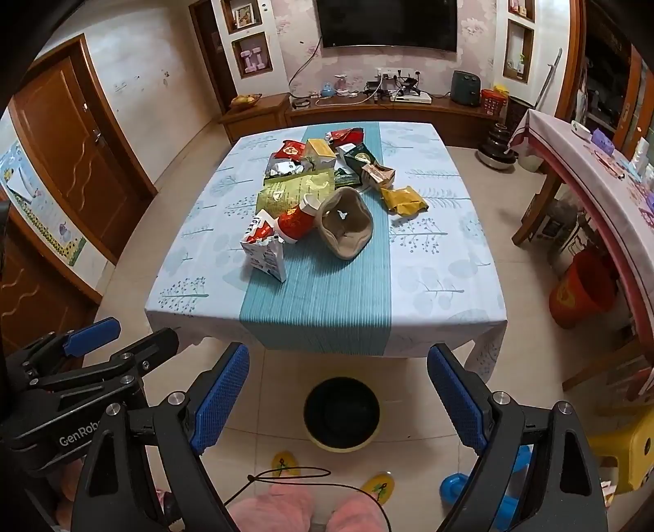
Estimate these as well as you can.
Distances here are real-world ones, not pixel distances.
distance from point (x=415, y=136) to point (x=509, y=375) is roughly one hundred one centimetres
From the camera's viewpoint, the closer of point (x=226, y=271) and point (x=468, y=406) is point (x=468, y=406).
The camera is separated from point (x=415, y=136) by sixty-five centimetres.
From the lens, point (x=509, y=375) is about eighty-five centimetres away.
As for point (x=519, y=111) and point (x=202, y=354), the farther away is point (x=519, y=111).
